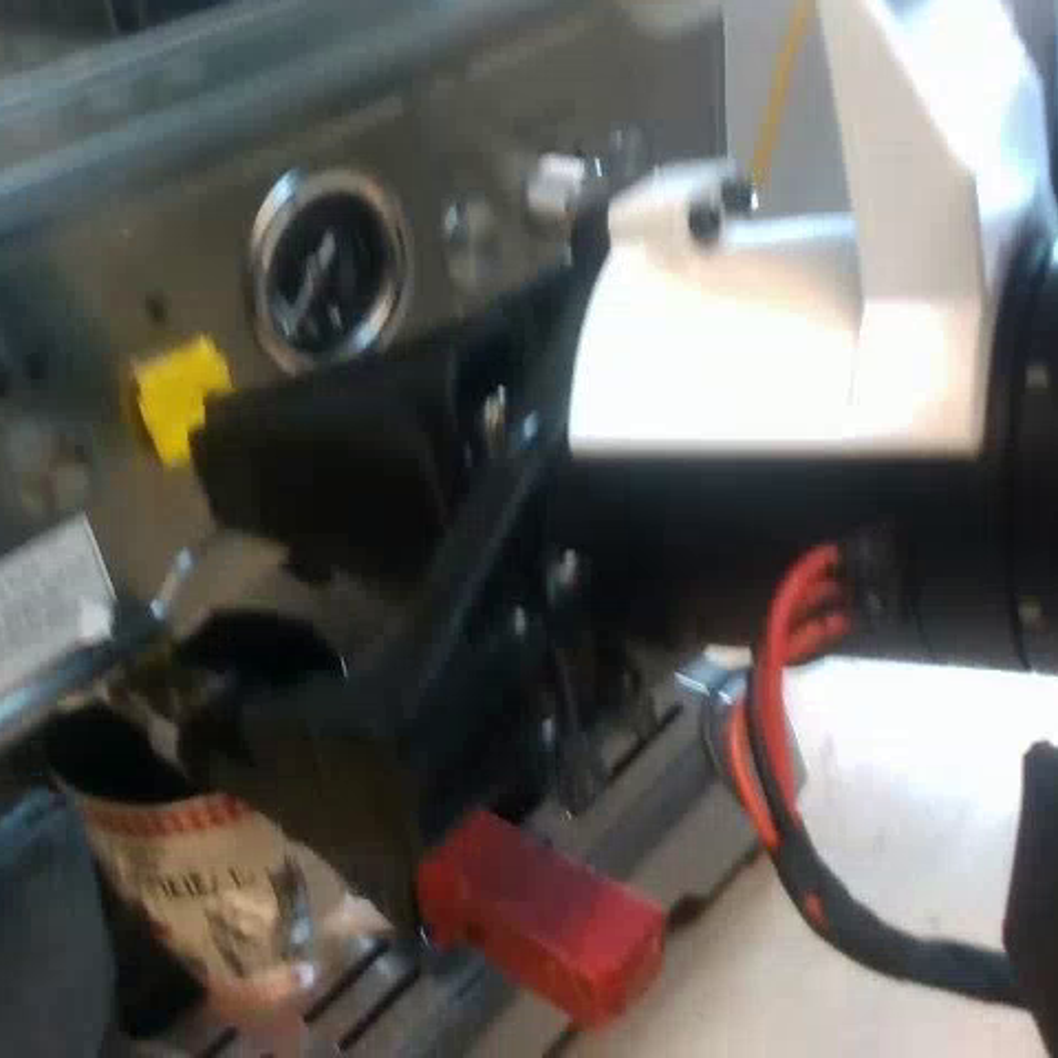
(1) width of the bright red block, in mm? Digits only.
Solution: 25
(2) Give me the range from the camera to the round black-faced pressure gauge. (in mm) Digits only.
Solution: 282
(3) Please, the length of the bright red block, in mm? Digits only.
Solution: 47
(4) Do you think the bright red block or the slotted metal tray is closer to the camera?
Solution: bright red block
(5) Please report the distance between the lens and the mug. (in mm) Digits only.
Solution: 350
